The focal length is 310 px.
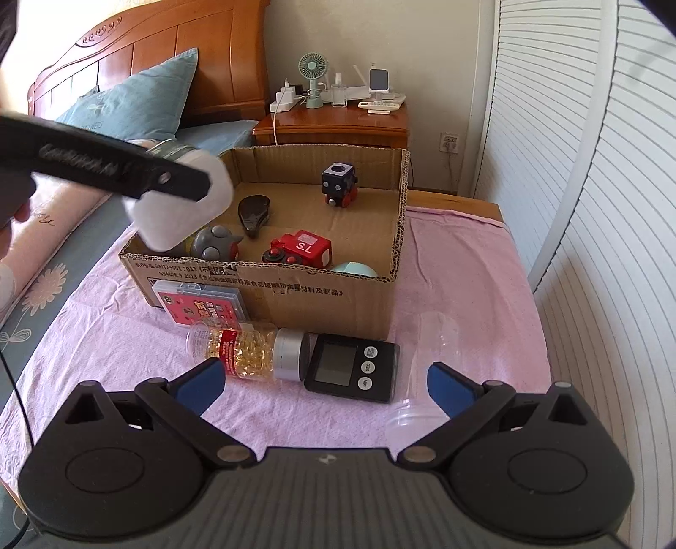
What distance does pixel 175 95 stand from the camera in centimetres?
86.0

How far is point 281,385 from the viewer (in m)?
0.241

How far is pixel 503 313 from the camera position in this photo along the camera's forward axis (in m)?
0.266

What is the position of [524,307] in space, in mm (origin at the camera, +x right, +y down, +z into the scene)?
(200, 18, 272)

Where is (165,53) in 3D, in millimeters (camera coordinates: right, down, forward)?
(-646, -948, 869)

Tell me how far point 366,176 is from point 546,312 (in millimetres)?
451

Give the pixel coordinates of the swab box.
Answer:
(185, 210)

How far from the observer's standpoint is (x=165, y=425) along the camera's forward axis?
0.207 feet

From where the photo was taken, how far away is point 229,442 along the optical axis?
58mm

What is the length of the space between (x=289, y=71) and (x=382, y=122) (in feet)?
1.711

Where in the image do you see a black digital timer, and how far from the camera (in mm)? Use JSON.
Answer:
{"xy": [352, 367], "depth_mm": 240}

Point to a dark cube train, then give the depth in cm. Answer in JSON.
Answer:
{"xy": [338, 183], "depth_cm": 35.0}

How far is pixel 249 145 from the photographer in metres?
0.919

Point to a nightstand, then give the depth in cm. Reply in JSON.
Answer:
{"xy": [333, 125], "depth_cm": 83.5}

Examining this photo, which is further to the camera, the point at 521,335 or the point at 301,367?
the point at 521,335

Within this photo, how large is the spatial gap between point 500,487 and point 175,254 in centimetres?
31.7

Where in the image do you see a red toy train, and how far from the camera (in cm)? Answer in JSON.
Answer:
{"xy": [302, 249], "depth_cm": 28.3}

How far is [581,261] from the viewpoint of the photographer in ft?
1.315

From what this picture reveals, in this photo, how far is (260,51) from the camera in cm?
85.6

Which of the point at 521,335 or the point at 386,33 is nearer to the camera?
the point at 521,335

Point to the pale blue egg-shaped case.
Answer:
(352, 269)

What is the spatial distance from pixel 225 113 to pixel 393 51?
68.6cm

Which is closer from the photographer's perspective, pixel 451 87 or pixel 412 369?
pixel 412 369
